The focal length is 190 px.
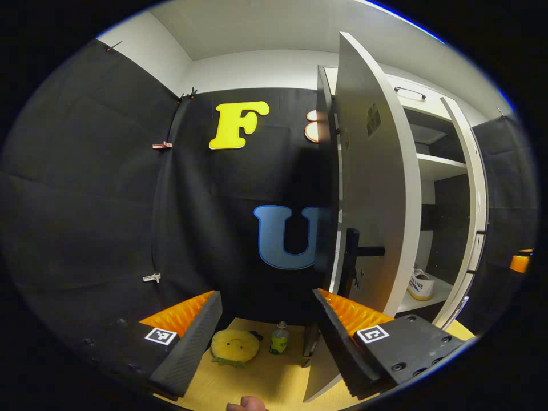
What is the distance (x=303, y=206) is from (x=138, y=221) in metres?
0.740

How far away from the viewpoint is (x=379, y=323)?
0.239 feet

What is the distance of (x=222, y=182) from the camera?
0.814 m

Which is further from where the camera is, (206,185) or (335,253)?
(206,185)

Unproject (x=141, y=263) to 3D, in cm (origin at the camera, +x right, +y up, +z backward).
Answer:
(-57.7, -28.9, -60.6)

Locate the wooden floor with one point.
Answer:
(265, 377)

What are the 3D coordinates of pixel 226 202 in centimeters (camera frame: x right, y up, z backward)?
(-21.3, 1.6, -80.7)

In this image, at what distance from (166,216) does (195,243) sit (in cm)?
20.5

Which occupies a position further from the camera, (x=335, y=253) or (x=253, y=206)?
(x=253, y=206)

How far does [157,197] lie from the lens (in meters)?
0.752

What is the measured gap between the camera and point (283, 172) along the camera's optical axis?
0.815 meters

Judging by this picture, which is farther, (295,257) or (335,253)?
(295,257)

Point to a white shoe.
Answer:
(420,284)

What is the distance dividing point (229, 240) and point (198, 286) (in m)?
0.319

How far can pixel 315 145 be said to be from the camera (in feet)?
2.686

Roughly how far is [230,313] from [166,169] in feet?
2.935

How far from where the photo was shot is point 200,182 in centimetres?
81.5

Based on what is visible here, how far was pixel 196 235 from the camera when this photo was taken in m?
0.782

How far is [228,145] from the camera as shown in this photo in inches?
32.72
